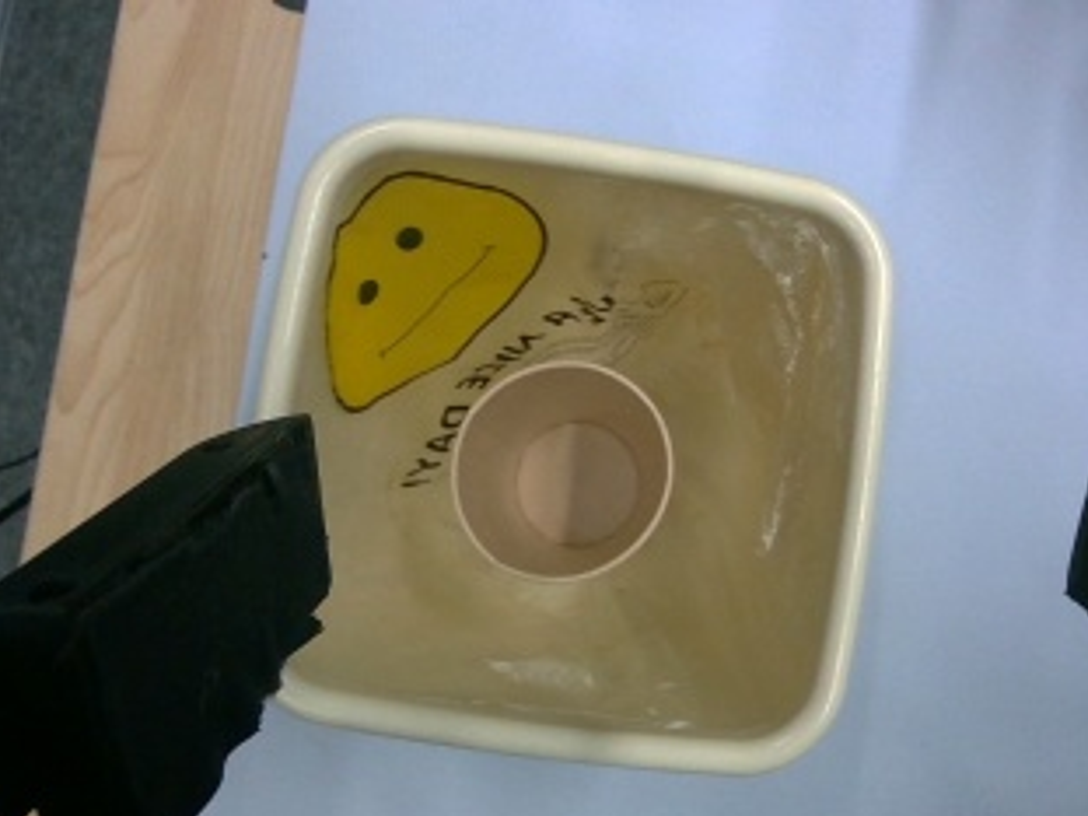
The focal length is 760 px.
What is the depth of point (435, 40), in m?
0.352
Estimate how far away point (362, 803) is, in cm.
32.5
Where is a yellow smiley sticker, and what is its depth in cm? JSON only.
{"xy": [439, 243], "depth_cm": 23.2}
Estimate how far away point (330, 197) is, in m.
0.195
